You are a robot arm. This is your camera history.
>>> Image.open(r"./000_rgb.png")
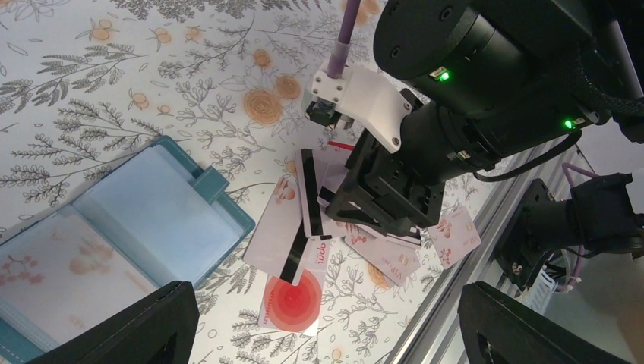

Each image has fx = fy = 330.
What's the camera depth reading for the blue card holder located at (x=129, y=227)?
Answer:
~225 millimeters.
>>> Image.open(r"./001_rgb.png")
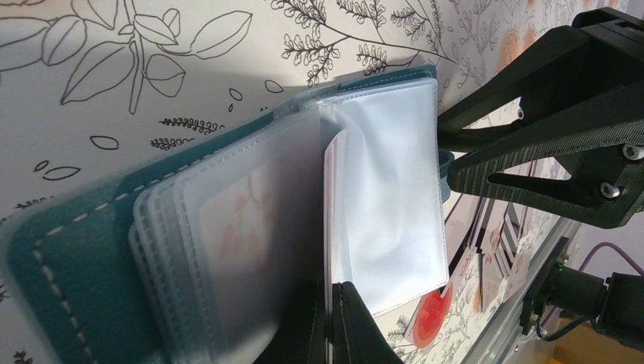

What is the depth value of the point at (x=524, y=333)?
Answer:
~464 millimeters.
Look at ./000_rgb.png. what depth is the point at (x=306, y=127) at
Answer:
~341 millimeters.
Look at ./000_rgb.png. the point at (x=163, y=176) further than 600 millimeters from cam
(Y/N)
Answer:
N.
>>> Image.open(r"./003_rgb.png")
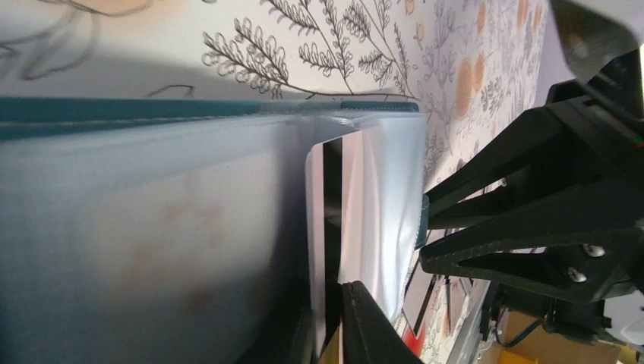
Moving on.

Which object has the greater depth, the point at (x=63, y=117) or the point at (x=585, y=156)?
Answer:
The point at (x=585, y=156).
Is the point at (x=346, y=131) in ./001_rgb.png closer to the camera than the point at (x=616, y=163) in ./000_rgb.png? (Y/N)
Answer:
Y.
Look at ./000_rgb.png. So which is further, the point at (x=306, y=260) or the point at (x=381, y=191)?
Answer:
The point at (x=306, y=260).
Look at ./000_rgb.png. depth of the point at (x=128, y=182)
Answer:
~229 millimeters.
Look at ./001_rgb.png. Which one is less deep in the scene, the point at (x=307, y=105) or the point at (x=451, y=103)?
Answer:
The point at (x=307, y=105).
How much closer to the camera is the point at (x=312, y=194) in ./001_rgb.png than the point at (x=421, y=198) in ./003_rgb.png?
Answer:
34 millimeters.
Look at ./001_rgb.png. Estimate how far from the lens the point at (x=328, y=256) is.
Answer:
~93 millimeters.
